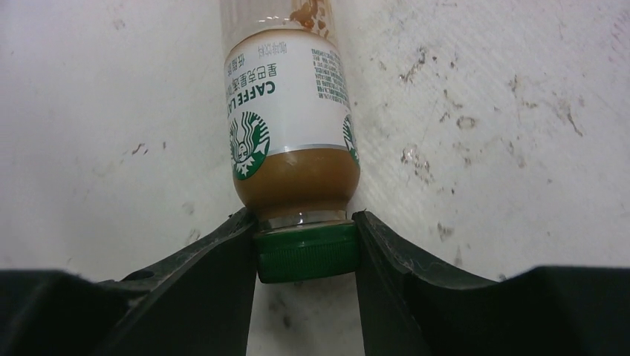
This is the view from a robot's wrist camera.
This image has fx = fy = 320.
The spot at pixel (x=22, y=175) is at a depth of 19.0 cm.
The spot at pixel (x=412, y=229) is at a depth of 15.7 cm.
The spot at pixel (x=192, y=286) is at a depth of 6.9 cm.
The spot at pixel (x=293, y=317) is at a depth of 15.7 cm.
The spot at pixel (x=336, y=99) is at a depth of 12.5 cm.
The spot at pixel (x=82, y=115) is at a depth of 19.2 cm.
